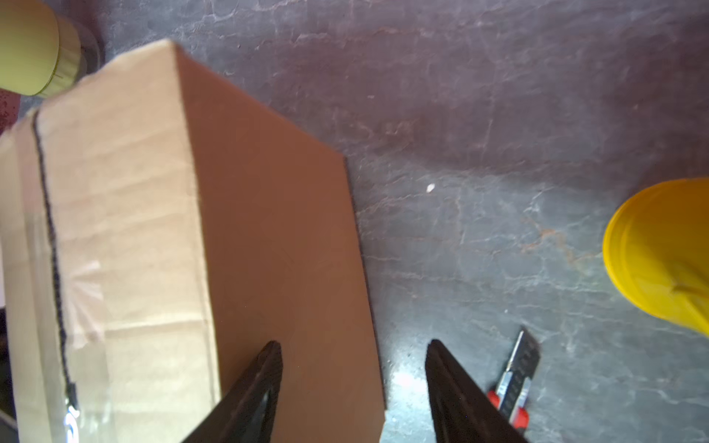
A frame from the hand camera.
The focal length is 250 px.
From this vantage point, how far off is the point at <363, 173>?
Somewhere near 238 millimetres.
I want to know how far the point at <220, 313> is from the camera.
About 85 millimetres from the camera.
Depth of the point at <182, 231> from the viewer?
It's about 85 millimetres away.
